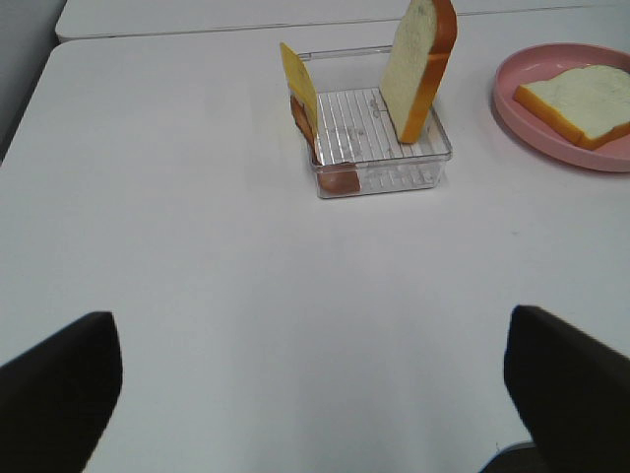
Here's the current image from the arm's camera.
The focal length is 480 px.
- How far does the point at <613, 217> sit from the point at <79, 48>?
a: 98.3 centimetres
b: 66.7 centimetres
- b: 66.7 centimetres
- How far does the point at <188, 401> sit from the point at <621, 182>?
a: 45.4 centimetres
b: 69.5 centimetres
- a: 45.4 centimetres
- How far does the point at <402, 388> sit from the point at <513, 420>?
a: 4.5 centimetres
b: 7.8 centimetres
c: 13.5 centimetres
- b: 7.8 centimetres
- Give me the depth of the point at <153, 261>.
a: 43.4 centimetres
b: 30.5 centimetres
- a: 43.4 centimetres
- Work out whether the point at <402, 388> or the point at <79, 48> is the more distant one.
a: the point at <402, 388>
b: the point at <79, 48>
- b: the point at <79, 48>
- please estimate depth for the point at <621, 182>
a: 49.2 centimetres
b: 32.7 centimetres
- a: 49.2 centimetres
